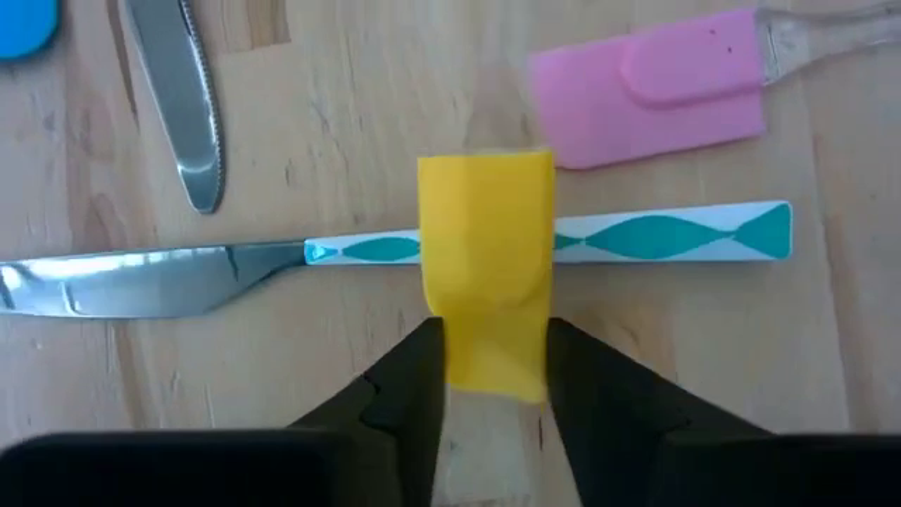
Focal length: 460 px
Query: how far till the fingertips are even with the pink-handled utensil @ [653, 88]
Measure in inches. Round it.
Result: About 1 inch.
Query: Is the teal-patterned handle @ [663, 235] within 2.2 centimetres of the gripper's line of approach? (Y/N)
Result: N.
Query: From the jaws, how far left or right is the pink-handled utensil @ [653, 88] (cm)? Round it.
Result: Right: 4 centimetres.
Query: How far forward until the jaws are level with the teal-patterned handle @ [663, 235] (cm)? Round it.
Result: About 1 centimetre.
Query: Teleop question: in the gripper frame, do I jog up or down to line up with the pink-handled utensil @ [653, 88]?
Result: In the end effector's frame, the vertical direction toward the pink-handled utensil @ [653, 88] is up.
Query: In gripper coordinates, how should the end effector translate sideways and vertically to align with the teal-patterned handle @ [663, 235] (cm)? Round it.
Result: The gripper should go 4 centimetres to the right and 2 centimetres up.
